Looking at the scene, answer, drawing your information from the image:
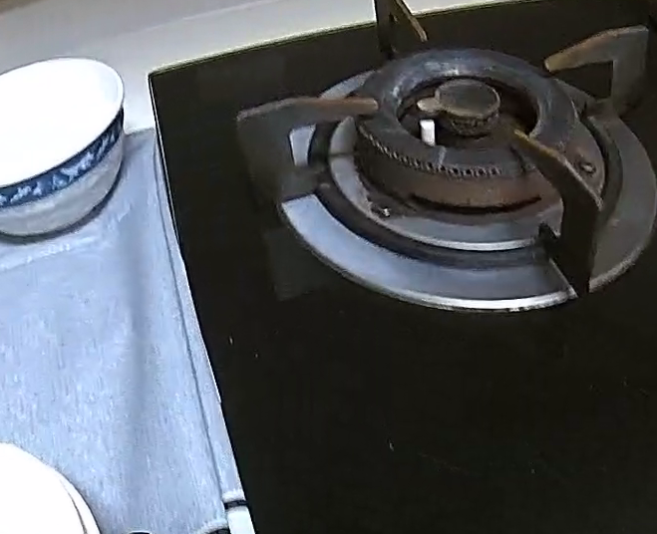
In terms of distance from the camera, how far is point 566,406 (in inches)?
11.31

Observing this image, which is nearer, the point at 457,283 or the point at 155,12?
the point at 457,283

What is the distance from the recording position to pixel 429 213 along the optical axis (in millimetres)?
356

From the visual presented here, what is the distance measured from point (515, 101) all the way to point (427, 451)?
19.8 centimetres

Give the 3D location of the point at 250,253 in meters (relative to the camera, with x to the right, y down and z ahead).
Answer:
(-0.038, -0.007, 0.363)

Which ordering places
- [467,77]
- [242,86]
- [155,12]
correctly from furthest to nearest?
[155,12]
[242,86]
[467,77]

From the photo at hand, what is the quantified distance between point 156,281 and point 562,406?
0.182m

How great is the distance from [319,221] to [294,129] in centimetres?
4.9

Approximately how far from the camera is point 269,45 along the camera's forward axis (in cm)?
51.1

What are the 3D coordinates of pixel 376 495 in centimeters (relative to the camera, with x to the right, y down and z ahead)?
(1.9, 8.3, 26.6)

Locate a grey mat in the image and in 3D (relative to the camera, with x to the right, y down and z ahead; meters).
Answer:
(20,351), at (-0.144, 0.038, 0.329)

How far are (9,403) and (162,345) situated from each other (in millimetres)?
78

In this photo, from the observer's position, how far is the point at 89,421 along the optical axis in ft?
0.970

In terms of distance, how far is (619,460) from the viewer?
268 mm

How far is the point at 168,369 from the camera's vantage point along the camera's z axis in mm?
292

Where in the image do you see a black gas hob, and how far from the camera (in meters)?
(475, 318), 0.322 meters

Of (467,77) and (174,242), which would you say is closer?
(174,242)

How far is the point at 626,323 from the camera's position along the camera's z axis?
0.314 m

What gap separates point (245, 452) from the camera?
0.933 feet
